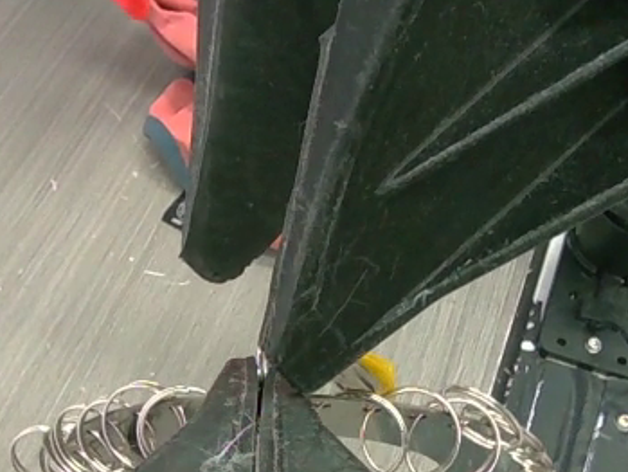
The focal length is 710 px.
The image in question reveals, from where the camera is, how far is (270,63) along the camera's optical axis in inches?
5.42

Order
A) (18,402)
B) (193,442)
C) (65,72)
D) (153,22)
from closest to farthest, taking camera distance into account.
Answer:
(193,442) < (18,402) < (153,22) < (65,72)

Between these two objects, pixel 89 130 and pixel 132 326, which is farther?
pixel 89 130

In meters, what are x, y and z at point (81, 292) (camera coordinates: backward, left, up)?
(-0.537, 0.181, -0.044)

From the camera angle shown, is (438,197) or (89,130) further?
(89,130)

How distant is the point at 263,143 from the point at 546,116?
0.05m

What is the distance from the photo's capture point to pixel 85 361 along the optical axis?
0.50m

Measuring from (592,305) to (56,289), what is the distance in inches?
15.66

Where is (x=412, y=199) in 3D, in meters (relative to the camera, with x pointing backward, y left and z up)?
(-0.111, -0.015, 0.006)

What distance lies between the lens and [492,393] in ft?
1.57

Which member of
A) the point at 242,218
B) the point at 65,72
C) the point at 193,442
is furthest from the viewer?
the point at 65,72

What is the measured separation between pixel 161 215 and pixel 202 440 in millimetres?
494

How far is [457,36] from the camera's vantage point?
0.337ft

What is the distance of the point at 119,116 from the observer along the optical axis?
0.64 m

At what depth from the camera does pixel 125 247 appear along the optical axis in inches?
22.00

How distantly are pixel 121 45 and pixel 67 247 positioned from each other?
0.24 m

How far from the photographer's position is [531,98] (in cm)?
11.0

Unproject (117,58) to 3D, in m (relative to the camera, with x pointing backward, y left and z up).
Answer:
(-0.685, 0.190, 0.171)

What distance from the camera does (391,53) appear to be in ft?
0.31

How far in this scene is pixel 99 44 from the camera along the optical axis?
699 mm

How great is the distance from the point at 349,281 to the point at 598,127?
4.9cm

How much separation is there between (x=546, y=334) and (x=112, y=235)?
33.9 cm

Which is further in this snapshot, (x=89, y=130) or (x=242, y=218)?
(x=89, y=130)
